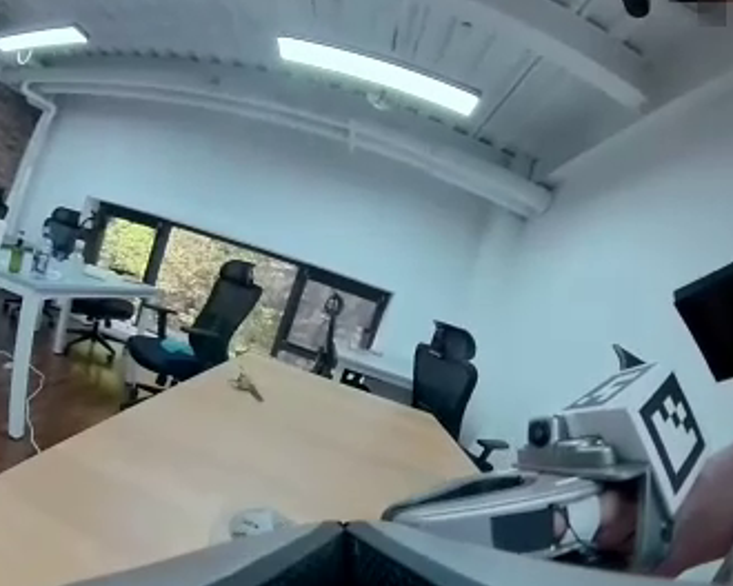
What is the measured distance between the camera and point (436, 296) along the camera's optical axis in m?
3.158

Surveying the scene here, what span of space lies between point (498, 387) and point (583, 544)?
241.5 centimetres

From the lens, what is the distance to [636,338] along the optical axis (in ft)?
4.373

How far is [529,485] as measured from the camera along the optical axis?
161 millimetres

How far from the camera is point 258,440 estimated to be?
55.4 centimetres

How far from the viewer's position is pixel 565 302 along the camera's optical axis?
76.62 inches

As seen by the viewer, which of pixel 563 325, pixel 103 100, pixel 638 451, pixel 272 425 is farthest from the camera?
pixel 103 100

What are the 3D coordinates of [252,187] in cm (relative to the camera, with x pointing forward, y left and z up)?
(309.9, 107.1, 103.7)

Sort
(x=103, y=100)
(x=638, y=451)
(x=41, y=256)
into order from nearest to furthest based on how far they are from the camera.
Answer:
1. (x=638, y=451)
2. (x=41, y=256)
3. (x=103, y=100)

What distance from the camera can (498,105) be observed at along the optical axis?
240.6 cm

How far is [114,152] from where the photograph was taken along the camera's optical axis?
9.810 feet

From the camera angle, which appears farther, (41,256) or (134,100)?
(134,100)

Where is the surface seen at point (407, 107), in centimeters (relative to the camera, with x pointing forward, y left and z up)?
(284.5, -37.4, 162.7)

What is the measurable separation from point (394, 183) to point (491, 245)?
104.8cm

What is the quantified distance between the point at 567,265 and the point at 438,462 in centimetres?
179.0

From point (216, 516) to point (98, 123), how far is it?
442.6 centimetres

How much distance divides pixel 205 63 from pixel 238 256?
1942 mm

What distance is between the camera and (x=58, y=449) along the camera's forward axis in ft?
0.947

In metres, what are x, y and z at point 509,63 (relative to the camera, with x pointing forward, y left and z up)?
(1.975, -0.936, 1.508)

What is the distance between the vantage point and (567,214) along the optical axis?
2.193 meters

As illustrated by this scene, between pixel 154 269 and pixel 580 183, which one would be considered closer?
pixel 580 183

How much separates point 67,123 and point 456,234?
4481 millimetres

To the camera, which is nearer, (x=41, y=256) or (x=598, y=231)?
(x=41, y=256)
